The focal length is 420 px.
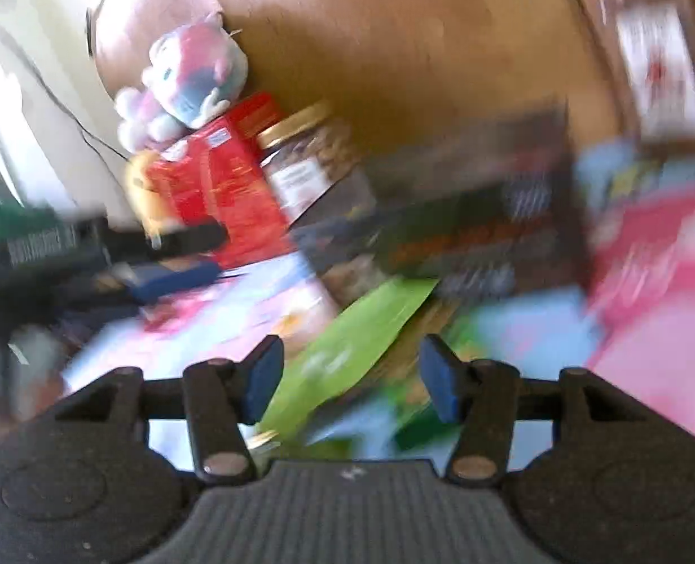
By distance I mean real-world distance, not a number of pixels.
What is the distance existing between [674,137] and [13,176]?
129.8 cm

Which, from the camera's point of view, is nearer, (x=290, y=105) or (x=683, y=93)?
(x=683, y=93)

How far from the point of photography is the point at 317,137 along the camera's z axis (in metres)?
0.423

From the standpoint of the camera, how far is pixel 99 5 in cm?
54.7

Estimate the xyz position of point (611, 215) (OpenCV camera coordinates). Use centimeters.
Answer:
(18.3, -4.2, 24.8)

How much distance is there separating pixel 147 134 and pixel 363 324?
0.458m

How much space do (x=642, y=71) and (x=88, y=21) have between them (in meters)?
0.883

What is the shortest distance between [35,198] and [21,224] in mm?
136

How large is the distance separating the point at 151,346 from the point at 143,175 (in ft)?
0.890

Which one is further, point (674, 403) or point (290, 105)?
point (290, 105)

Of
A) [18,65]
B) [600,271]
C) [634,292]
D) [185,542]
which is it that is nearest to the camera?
[185,542]

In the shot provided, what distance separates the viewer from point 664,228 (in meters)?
0.206

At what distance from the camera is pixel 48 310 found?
16.3 centimetres

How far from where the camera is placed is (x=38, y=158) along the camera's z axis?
701 mm

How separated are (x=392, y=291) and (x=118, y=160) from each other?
0.796 metres

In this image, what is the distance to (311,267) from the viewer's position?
12.11 inches

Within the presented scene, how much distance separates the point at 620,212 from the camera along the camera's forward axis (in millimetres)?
246

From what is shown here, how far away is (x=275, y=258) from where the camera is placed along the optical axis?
1.749ft

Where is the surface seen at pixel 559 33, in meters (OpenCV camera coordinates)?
(0.223, -0.254, 0.341)

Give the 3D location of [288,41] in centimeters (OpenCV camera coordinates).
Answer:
(-7.8, -31.0, 47.8)

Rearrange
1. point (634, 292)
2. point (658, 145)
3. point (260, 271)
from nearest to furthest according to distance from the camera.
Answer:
point (634, 292) → point (658, 145) → point (260, 271)

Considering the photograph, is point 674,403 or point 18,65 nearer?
point 674,403

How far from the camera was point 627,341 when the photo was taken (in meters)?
0.168
